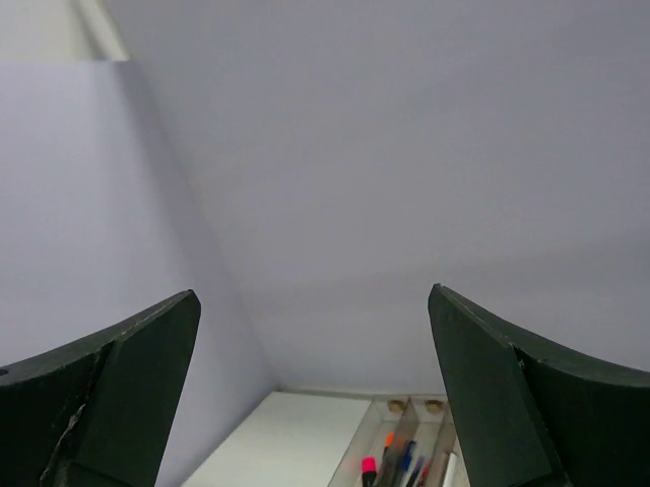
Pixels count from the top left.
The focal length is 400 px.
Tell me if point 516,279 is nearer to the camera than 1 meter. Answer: yes
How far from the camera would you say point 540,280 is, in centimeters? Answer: I'd estimate 64.9 centimeters.
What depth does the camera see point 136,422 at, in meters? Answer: Roughly 0.101 meters.
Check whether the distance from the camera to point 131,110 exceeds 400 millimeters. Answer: yes
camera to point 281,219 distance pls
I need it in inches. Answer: 35.1 inches, roughly.
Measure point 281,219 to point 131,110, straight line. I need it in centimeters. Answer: ~41.6 centimeters
